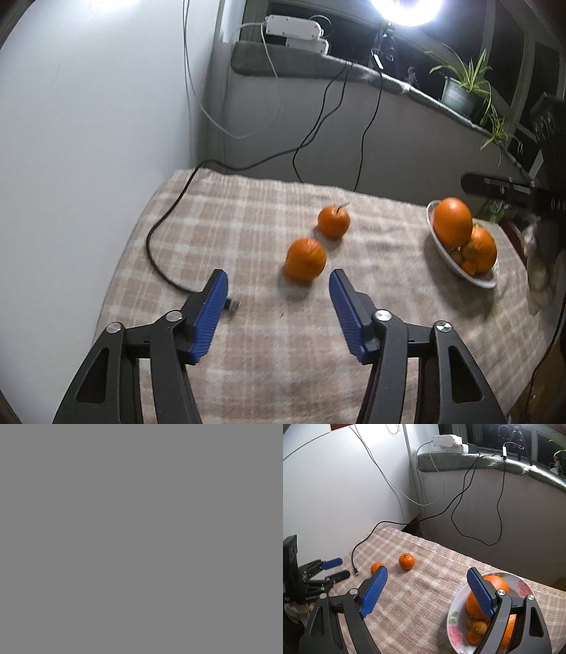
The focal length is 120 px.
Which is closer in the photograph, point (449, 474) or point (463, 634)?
point (463, 634)

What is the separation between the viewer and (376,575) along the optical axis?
0.094 meters

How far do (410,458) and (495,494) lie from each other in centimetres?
39.7

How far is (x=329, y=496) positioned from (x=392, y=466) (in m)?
0.271

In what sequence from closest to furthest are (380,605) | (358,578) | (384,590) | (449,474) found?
(380,605) → (384,590) → (358,578) → (449,474)

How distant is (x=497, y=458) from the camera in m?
0.260

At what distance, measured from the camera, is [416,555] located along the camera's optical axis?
295 mm

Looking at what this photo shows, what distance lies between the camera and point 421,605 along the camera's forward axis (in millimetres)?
206

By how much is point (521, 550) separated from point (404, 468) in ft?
2.154

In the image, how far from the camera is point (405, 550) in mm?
311

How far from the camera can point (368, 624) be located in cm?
17.9

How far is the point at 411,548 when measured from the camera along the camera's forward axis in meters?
0.311

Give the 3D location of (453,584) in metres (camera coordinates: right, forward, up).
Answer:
(0.060, 0.226, -0.095)

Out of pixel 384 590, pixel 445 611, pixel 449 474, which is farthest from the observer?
pixel 449 474

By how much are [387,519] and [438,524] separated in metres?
0.279

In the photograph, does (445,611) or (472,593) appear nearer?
(472,593)

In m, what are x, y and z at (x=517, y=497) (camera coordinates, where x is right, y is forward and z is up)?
(0.327, 0.299, 0.144)

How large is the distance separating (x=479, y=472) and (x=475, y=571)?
0.375m

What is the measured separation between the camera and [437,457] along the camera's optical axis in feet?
1.230

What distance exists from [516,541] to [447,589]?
41.4 cm

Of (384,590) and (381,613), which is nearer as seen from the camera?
(381,613)

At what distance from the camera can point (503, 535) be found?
0.434m

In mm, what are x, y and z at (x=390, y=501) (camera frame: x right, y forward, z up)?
(-140, 462, 156)
